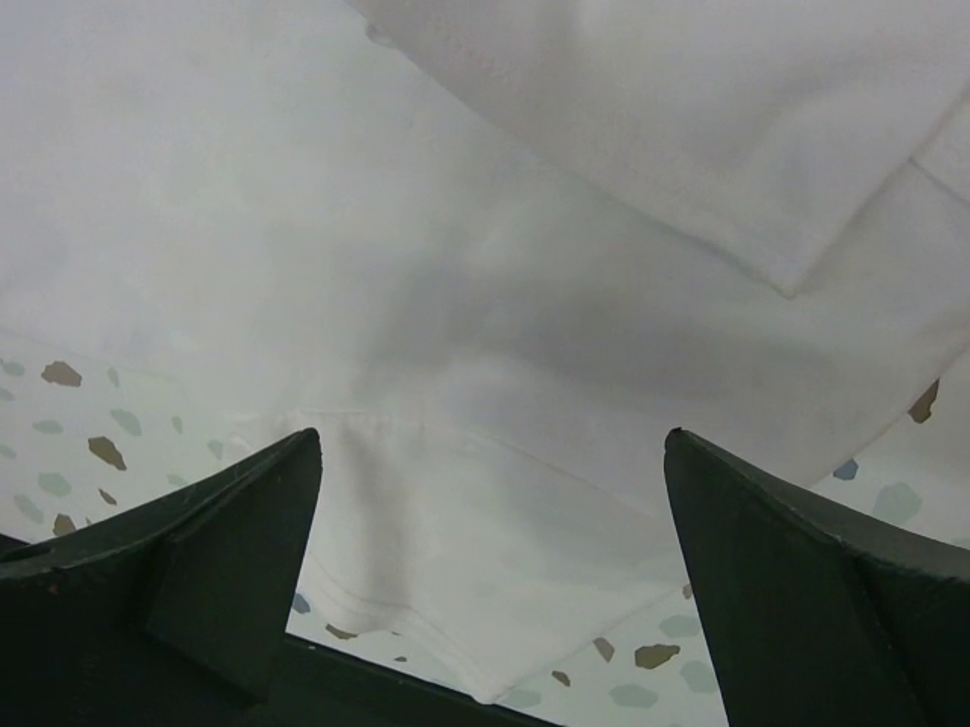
[request] lateral offset of the white cloth at column 258, row 212 from the end effector's fingertips.
A. 75mm left
B. 75mm right
[reply] A.
[request] Would moving the gripper 130mm in its pointing direction leave it still before the white cloth at column 258, row 212?
A. No
B. Yes
[reply] A.
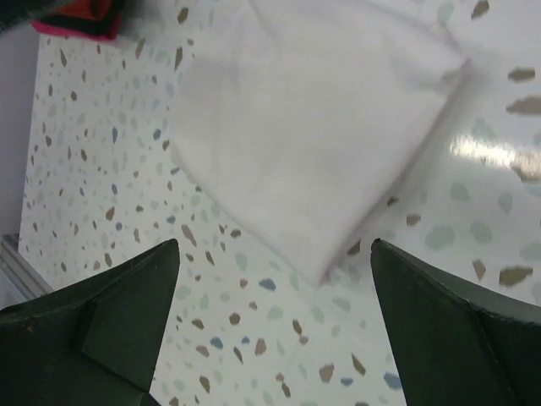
[request] lateral offset of the white cloth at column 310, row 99 from the end effector's fingertips.
A. 29mm left
B. 29mm right
[reply] B.
[request] Would moving the gripper 100mm in its pointing direction leave it still before the white cloth?
A. No
B. Yes
[reply] B.
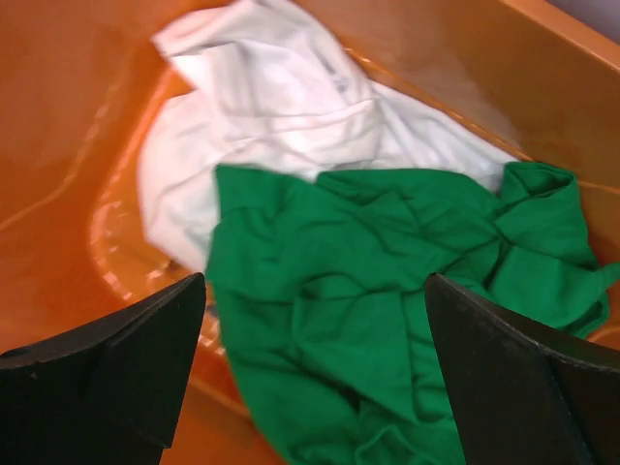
[request] lateral offset of the cloth at column 320, row 268 from the end effector's fingertips.
[reply] 3mm right.
[request] Would moving the gripper 100mm in its pointing direction leave it still before the cloth at column 320, row 268?
A. Yes
B. No
[reply] B.
